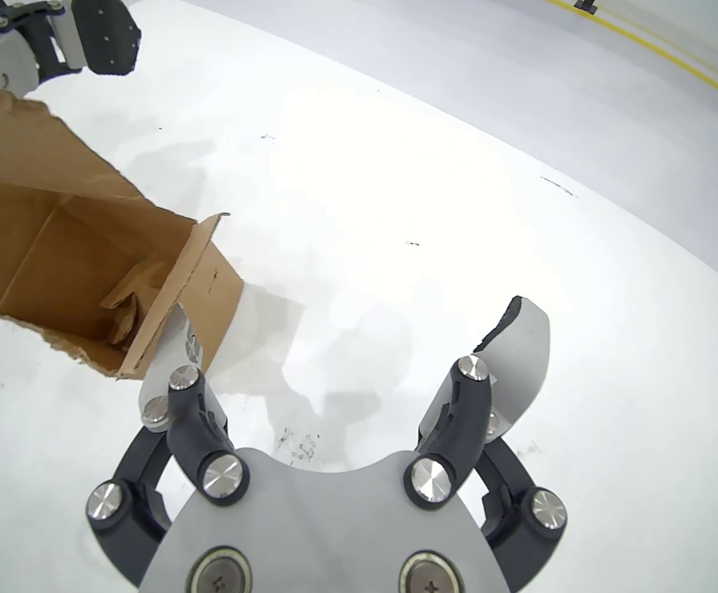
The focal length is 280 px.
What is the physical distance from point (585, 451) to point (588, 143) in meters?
1.512

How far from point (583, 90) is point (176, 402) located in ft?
6.453

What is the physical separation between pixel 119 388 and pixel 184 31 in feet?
1.414

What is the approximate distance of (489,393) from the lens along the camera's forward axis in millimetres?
74

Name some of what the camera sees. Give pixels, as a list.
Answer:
- carton (90, 259)

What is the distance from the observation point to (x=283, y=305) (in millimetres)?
208

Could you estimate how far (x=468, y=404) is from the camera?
0.072 m

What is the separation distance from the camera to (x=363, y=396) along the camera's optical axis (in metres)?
0.189

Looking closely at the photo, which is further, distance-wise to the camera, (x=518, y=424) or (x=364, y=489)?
(x=518, y=424)

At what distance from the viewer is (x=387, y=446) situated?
17.9 centimetres

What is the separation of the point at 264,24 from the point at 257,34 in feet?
5.463

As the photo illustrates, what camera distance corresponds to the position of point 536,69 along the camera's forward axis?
4.467 feet

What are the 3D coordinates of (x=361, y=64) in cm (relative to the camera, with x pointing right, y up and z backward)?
(0.6, 112.0, -133.0)

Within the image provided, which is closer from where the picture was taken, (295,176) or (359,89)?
(295,176)

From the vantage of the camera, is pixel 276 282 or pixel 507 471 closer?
pixel 507 471

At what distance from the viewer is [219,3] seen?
59.40 inches

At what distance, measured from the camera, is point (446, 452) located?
0.064 meters

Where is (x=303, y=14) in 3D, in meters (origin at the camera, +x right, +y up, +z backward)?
(-0.308, 1.576, -1.474)
